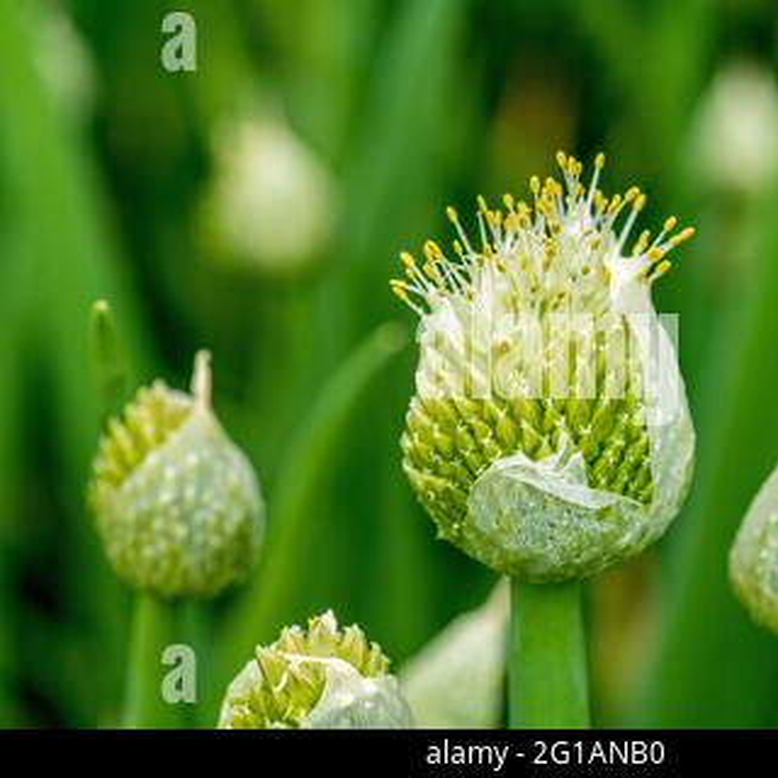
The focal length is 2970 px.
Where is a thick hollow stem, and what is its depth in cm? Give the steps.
Location: (548, 657)
Endpoints: (545, 584), (548, 728)
Size in pixels = √((548 − 545)² + (728 − 584)²) = 144 px
True size ≈ 1.9 cm
Depth = focal length × true size / size in pixels = 2970 × 1.9 / 144 = 39.2 cm
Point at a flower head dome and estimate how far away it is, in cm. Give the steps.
Location: (548, 382)
Endpoints: (548, 577), (562, 154)
Size in pixels = √((562 − 548)² + (577 − 154)²) = 423 px
True size ≈ 5.3 cm
Depth = focal length × true size / size in pixels = 2970 × 5.3 / 423 = 37.2 cm
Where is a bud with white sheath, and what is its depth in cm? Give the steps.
Location: (317, 684)
Endpoints: (229, 686), (397, 681)
Size in pixels = √((397 − 229)² + (686 − 681)²) = 168 px
True size ≈ 2.1 cm
Depth = focal length × true size / size in pixels = 2970 × 2.1 / 168 = 37.1 cm
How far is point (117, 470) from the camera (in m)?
0.43
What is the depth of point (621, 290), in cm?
37.5
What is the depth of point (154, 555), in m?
0.42
